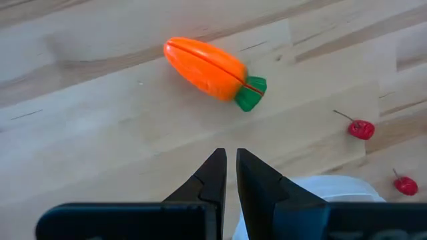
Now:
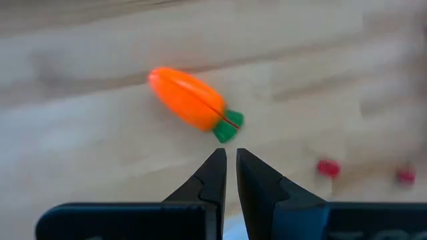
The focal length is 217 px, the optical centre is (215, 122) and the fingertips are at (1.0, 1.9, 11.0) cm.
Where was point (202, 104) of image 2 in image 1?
[222, 73]
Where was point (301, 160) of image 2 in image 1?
[329, 123]
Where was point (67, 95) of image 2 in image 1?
[84, 78]
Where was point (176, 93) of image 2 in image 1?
[194, 63]
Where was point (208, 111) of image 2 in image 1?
[229, 80]
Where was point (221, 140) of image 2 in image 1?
[245, 109]
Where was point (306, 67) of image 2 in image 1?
[329, 20]
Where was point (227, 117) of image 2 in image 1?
[250, 84]
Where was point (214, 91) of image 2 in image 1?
[233, 58]
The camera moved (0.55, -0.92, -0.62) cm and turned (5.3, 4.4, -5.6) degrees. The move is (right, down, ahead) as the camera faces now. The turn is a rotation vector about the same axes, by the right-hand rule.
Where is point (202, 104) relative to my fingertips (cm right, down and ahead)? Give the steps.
In image 1: (222, 73)
Lens distortion: small, but the shift is too small to rely on once the turn is undone
Depth by eye ~ 18.3 cm
Right of the camera = (x - centre x) * depth / focal length = (202 - 215) * 18.3 / 217 = -1.1 cm
Down from the camera = (y - centre y) * depth / focal length = (104 - 122) * 18.3 / 217 = -1.5 cm
Offset = (right, down, depth) - fingertips = (-1.1, -1.5, 18.3) - (1.0, 1.9, 11.0) = (-2.1, -3.4, 7.3) cm
Would the fingertips close on that exact spot? no
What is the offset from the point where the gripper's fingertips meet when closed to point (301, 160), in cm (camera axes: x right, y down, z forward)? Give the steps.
In image 1: (329, 123)
Lens distortion: small
Without the rotation = (329, 123) rotated by (-5.3, -4.4, 5.6) degrees = (308, 153)
Parallax in x = 308 - 301 = 7 px, too small to triangulate
Depth by eye ~ 24.4 cm
Right of the camera = (x - centre x) * depth / focal length = (301 - 215) * 24.4 / 217 = 9.7 cm
Down from the camera = (y - centre y) * depth / focal length = (160 - 122) * 24.4 / 217 = 4.3 cm
Offset = (right, down, depth) - fingertips = (9.7, 4.3, 24.4) - (1.0, 1.9, 11.0) = (8.7, 2.4, 13.4) cm
Would the fingertips close on that exact spot? no
